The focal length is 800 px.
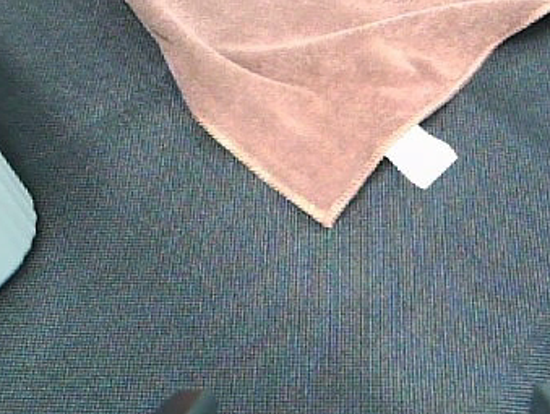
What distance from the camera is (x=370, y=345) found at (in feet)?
1.201

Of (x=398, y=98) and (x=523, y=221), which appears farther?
(x=398, y=98)

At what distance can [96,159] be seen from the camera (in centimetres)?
44.5

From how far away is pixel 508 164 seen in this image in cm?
40.6

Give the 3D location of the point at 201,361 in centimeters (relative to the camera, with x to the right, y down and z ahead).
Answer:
(-3.3, 7.1, 37.5)

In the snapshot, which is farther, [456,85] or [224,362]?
[456,85]

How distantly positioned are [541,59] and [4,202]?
0.288 metres

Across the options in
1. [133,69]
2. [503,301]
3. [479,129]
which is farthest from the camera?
[133,69]

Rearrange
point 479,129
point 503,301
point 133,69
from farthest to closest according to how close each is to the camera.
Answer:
point 133,69, point 479,129, point 503,301

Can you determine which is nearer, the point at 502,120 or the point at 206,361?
the point at 206,361

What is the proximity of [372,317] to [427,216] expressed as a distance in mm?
61

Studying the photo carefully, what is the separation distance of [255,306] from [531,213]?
5.68 inches

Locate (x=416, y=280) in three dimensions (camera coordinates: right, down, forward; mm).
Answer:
(68, 35, 380)

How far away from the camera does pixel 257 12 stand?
1.583 feet

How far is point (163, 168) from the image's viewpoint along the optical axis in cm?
43.6

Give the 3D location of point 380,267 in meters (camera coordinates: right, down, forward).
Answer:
(0.051, 0.029, 0.386)

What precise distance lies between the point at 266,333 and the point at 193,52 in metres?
0.168

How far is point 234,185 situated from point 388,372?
130mm

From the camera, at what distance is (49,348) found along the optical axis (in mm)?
390

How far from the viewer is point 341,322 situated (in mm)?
375

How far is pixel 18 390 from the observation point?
381 mm

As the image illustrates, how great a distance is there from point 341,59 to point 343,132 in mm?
47

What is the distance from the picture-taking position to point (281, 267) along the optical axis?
395 millimetres
